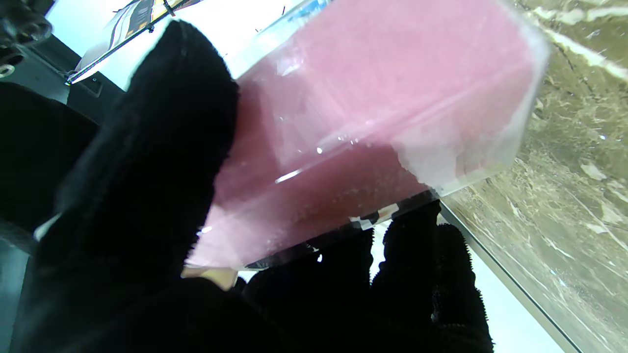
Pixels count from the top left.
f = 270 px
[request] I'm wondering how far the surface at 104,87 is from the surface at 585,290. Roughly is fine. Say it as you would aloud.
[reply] three hundred fifty-eight centimetres
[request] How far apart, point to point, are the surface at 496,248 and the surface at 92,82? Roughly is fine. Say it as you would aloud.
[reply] three hundred forty-six centimetres
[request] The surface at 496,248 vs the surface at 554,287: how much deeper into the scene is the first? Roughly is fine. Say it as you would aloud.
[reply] ten centimetres
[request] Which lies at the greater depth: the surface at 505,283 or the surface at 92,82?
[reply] the surface at 92,82
